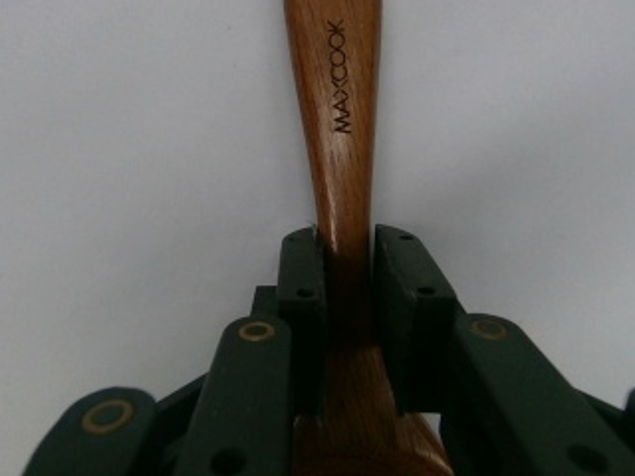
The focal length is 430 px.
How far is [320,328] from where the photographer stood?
2.95 inches

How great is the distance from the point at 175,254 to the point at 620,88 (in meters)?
0.121

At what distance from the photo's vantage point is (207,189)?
0.108 meters

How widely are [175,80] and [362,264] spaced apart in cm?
6.6

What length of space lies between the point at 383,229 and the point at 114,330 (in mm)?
72

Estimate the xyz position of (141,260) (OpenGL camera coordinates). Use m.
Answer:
(-0.045, -0.006, -0.107)

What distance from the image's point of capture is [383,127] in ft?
0.361

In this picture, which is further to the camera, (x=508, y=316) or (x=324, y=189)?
(x=508, y=316)

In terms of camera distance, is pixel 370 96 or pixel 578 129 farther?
pixel 578 129

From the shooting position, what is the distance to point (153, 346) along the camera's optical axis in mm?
108

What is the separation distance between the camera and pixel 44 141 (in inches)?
4.17

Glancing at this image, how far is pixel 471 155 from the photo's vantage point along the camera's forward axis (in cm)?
11.1

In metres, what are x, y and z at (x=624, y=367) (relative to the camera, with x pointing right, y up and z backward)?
(0.079, -0.034, -0.113)

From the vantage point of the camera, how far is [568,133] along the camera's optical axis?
4.39 inches

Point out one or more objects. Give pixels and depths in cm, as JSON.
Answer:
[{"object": "wooden utensil", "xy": [338, 119], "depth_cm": 8.6}]

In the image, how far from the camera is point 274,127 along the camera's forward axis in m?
0.108

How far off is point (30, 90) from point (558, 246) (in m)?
0.140
